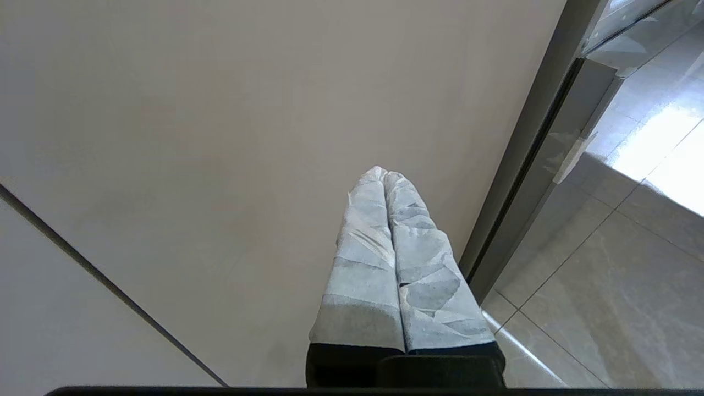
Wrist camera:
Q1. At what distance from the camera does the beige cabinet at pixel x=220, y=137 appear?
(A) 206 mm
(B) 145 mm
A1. A

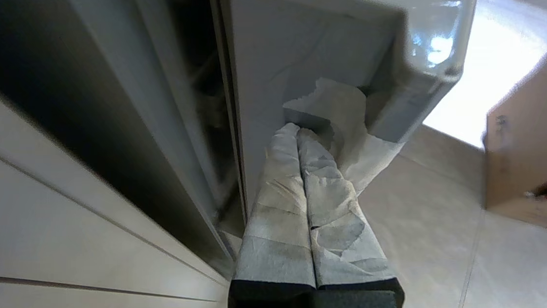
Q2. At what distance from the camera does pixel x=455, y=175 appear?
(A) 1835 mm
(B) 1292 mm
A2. B

